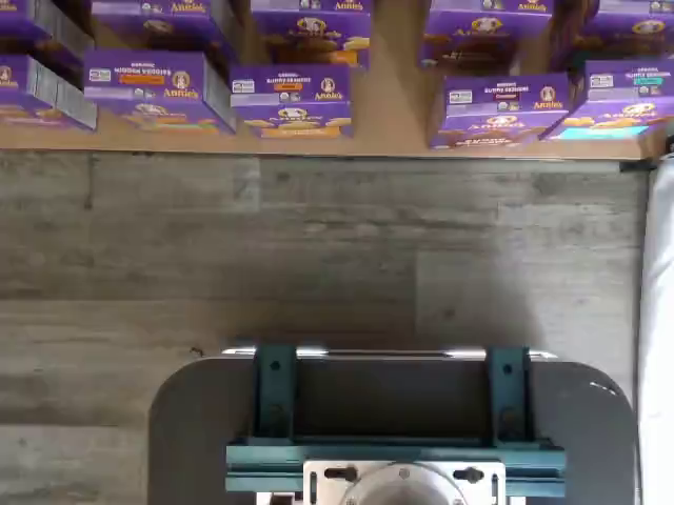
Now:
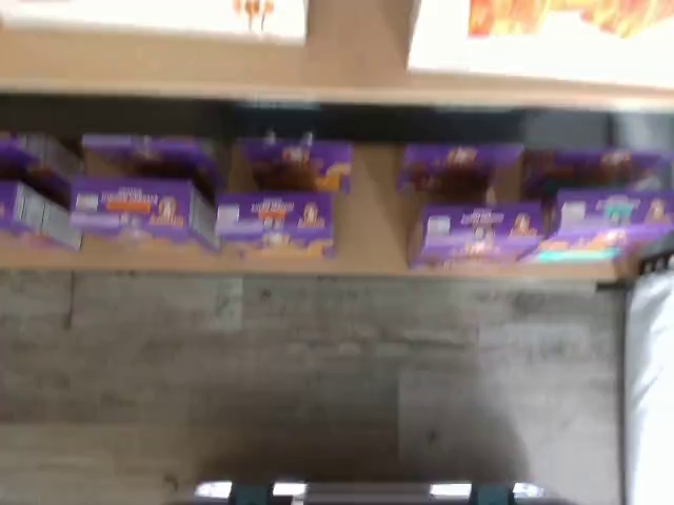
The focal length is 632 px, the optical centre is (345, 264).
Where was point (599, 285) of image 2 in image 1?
[624, 165]
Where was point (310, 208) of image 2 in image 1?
[327, 83]
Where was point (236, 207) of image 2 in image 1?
[251, 81]
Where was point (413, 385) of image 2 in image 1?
[430, 266]
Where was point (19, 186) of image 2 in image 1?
[31, 61]
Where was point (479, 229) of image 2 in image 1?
[502, 104]
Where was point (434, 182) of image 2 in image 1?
[456, 55]
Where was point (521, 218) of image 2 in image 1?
[546, 92]
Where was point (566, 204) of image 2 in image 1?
[593, 76]
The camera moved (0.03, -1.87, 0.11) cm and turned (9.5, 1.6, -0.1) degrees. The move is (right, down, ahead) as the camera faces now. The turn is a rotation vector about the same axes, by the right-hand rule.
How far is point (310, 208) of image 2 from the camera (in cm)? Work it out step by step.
In image 1: (327, 83)
Lens distortion: small
With the camera's turn undone = (327, 83) rotated by (-9.5, -1.6, 0.1) degrees = (310, 192)
Parallax in y = 192 − 208 = -16 px
Pixels from centre = 192 − 264 = -72 px
Depth = (focal length × move down − pixels from centre × move ahead) ÷ parallax = (632 × (-1.87) − (-72) × 0.11) ÷ (-16) = (-1181.84 − (-7.92)) ÷ (-16) = -1173.92 ÷ (-16) = 73.4 cm
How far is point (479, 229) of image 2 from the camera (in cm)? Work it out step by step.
In image 1: (502, 104)
Lens distortion: small
With the camera's turn undone = (502, 104) rotated by (-9.5, -1.6, 0.1) degrees = (480, 213)
Parallax in y = 213 − 229 = -16 px
Pixels from centre = 213 − 264 = -51 px
Depth = (focal length × move down − pixels from centre × move ahead) ÷ parallax = (632 × (-1.87) − (-51) × 0.11) ÷ (-16) = (-1181.84 − (-5.61)) ÷ (-16) = -1176.23 ÷ (-16) = 73.5 cm
